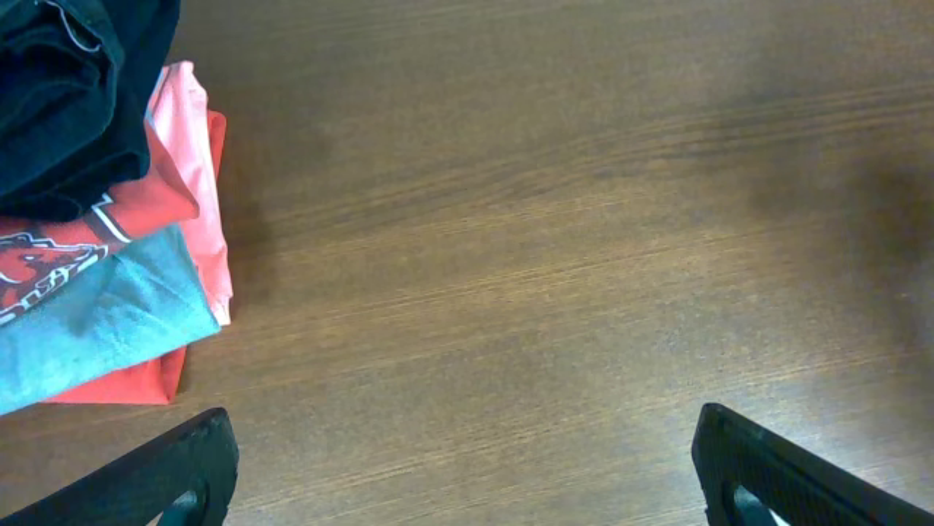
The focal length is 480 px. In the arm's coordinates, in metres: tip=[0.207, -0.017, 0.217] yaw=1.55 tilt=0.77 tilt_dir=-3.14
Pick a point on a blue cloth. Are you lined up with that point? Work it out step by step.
Blue cloth: at (132, 313)
Where the gripper would land if it went straight down: (471, 420)
Error right in the image ≈ -0.197 m
Error up in the image ≈ 0.057 m
Image right, in the arm's axes = (cos(yaw), sin(yaw)) = (cos(1.55), sin(1.55)) = (0.021, 1.000)
Image up, in the arm's axes = (-sin(yaw), cos(yaw)) = (-1.000, 0.021)
Move = error right × image right + error up × image up = -0.197 × (0.021, 1.000) + 0.057 × (-1.000, 0.021) = (-0.061, -0.196) m
Goal = tip + move = (0.207, -0.017) + (-0.061, -0.196) = (0.146, -0.213) m
Distance to move = √((-0.061)² + (-0.196)²) = 0.205 m
Lined up (within 0.02 m)? 0.205 ≥ 0.02, so no
